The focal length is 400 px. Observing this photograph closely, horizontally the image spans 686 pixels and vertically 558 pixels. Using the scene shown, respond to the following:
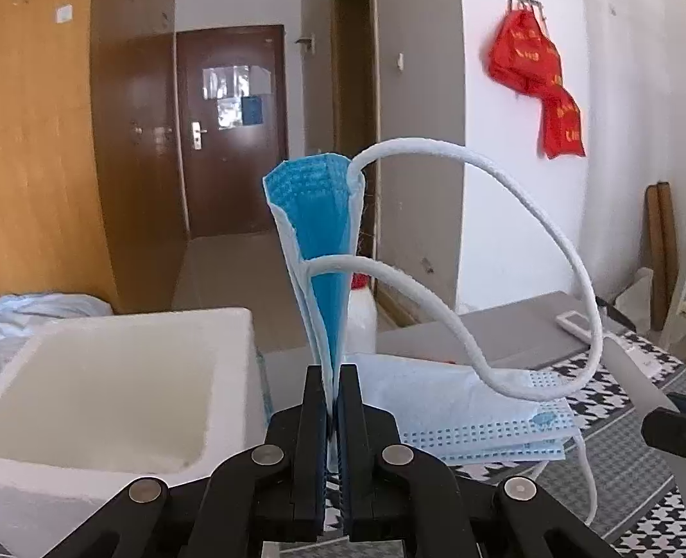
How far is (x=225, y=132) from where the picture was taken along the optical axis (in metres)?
3.401

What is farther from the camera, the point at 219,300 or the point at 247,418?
the point at 219,300

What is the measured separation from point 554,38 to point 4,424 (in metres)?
1.875

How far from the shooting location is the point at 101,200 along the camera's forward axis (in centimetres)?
112.5

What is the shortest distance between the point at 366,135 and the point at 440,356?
244.2 centimetres

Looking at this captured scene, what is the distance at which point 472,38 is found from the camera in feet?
3.832

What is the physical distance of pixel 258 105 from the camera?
3.402 m

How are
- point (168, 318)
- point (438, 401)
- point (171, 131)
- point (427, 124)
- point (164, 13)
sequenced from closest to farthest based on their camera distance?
1. point (438, 401)
2. point (168, 318)
3. point (427, 124)
4. point (164, 13)
5. point (171, 131)

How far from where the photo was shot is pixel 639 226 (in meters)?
1.803

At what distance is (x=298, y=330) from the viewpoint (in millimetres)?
2071

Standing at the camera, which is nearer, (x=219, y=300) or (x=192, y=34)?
(x=219, y=300)

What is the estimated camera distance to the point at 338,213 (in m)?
0.090

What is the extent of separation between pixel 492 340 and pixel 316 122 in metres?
2.978

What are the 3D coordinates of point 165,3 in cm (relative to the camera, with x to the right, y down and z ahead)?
(-137.2, -216.6, 232.2)

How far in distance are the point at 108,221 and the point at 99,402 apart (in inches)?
46.11

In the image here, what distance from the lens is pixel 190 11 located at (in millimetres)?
2857

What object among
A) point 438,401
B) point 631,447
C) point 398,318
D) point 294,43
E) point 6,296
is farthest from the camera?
point 294,43

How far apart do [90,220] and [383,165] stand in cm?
144.5

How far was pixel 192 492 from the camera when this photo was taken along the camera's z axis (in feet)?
0.228

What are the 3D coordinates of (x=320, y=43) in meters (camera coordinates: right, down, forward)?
(-0.163, -1.848, 2.722)

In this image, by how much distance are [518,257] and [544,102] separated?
65.7 centimetres

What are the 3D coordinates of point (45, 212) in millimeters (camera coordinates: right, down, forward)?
(-1008, -225, 1051)

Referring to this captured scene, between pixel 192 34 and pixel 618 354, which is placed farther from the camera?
pixel 192 34
